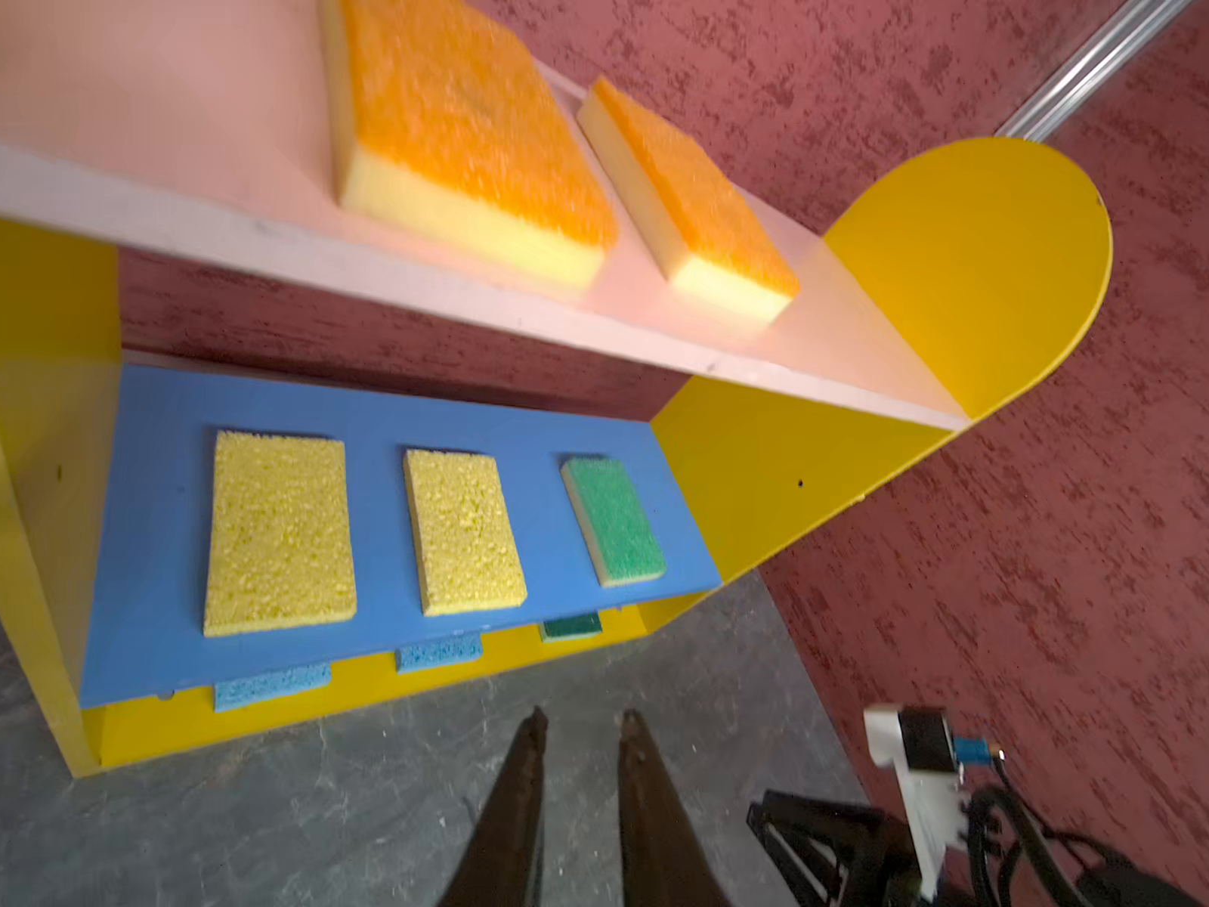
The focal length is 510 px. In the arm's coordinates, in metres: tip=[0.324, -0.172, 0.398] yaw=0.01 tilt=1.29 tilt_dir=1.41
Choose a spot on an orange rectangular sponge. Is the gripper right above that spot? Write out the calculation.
Orange rectangular sponge: pixel (459, 156)
Spot straight below the gripper: below the image
Gap right in the image ≈ -0.056 m
Gap up in the image ≈ 0.098 m
Image right, in the arm's axes = (cos(yaw), sin(yaw)) = (cos(0.01), sin(0.01)) = (1.000, 0.010)
Image up, in the arm's axes = (-sin(yaw), cos(yaw)) = (-0.010, 1.000)
Move = gap right * image right + gap up * image up = -0.056 * (1.000, 0.010) + 0.098 * (-0.010, 1.000) = (-0.057, 0.097) m
Target = tip + move = (0.324, -0.172) + (-0.057, 0.097) = (0.267, -0.075) m
Length of the move = sqrt((-0.057)^2 + 0.097^2) = 0.113 m
Lined up (within 0.02 m)? 0.113 >= 0.02, so no
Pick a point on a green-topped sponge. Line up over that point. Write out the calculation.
Green-topped sponge: pixel (620, 540)
Spot straight below the gripper: below the image
Gap right in the image ≈ 0.178 m
Gap up in the image ≈ 0.241 m
Image right, in the arm's axes = (cos(yaw), sin(yaw)) = (cos(0.01), sin(0.01)) = (1.000, 0.010)
Image up, in the arm's axes = (-sin(yaw), cos(yaw)) = (-0.010, 1.000)
Move = gap right * image right + gap up * image up = 0.178 * (1.000, 0.010) + 0.241 * (-0.010, 1.000) = (0.176, 0.243) m
Target = tip + move = (0.324, -0.172) + (0.176, 0.243) = (0.500, 0.071) m
Length of the move = sqrt(0.176^2 + 0.243^2) = 0.300 m
Lined up before moving (within 0.02 m)? 0.300 >= 0.02, so no
